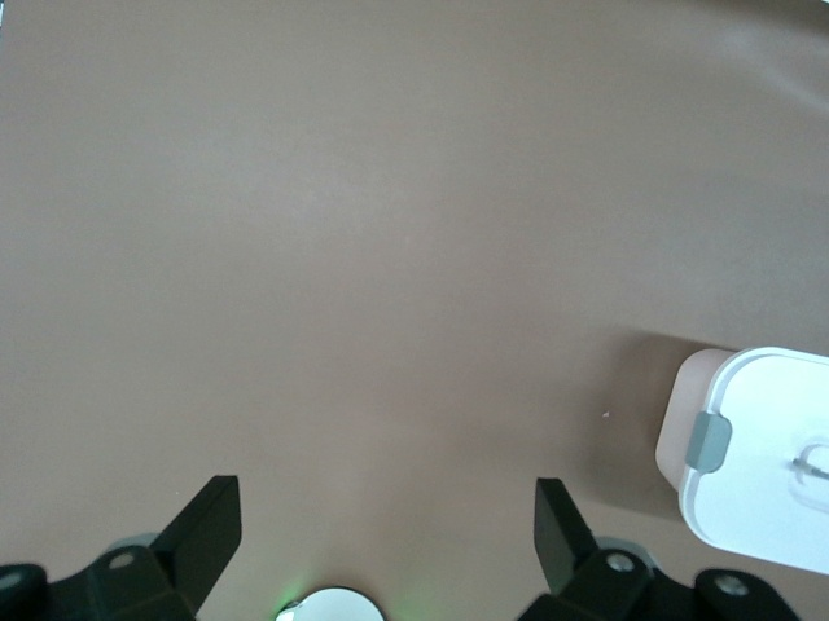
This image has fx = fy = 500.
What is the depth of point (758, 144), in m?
0.67
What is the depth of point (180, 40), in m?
0.69
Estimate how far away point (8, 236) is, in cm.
72.1
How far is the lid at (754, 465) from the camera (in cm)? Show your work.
Real span ≈ 23.6 cm
Edges: (754, 349), (754, 555)
Apparent span = 555 - 349 = 206 px
Depth = focal length * real span / apparent span = 500 * 23.6 / 206 = 57.3 cm
